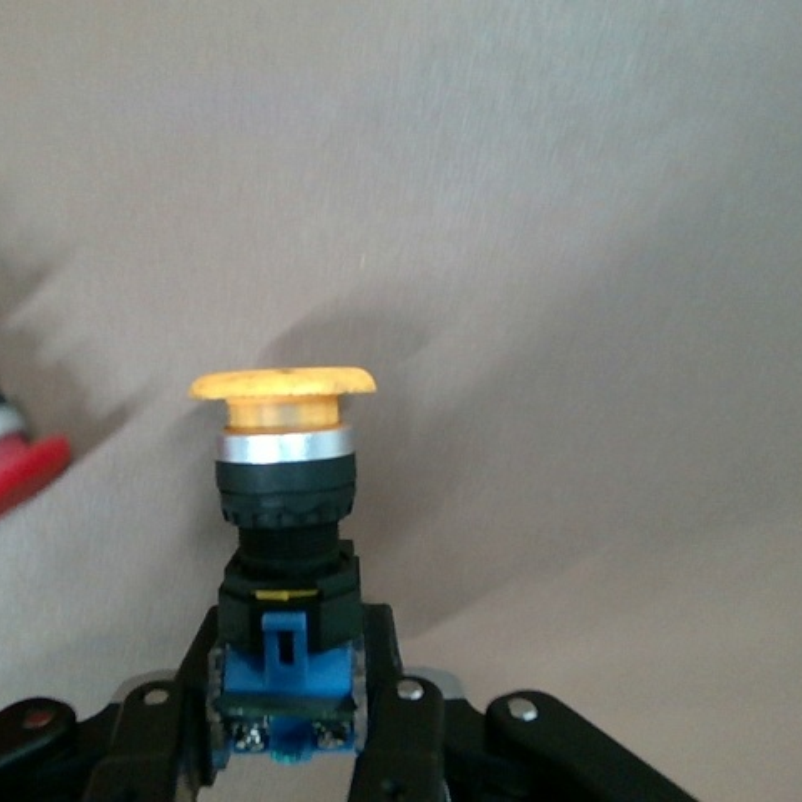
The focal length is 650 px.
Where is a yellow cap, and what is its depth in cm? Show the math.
Position in the image: (288, 400)
Edges: (282, 370), (284, 430)
Size in the image = √((284 − 282)² + (430 − 370)²) = 60 px
True size ≈ 1.1 cm
Distance from the camera = focal length × true size / size in the image = 650 × 1.1 / 60 = 11.9 cm
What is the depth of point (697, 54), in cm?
15.4
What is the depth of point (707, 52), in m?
0.154
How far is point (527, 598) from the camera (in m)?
0.172
